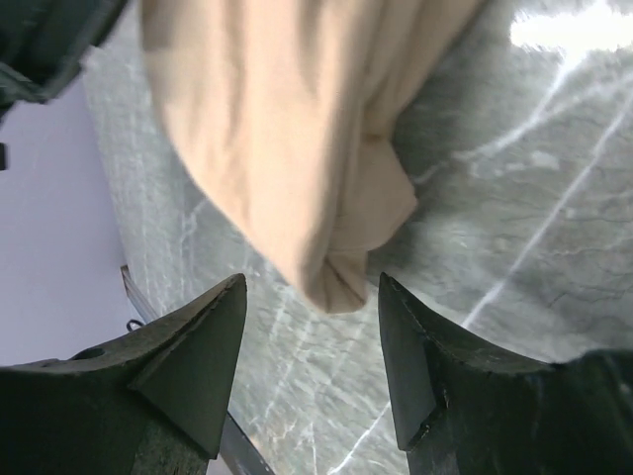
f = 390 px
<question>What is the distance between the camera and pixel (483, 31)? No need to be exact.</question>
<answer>13 centimetres</answer>
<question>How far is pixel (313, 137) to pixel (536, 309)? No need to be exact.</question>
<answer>10 centimetres</answer>
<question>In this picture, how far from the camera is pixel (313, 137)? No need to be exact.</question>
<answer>14 centimetres</answer>
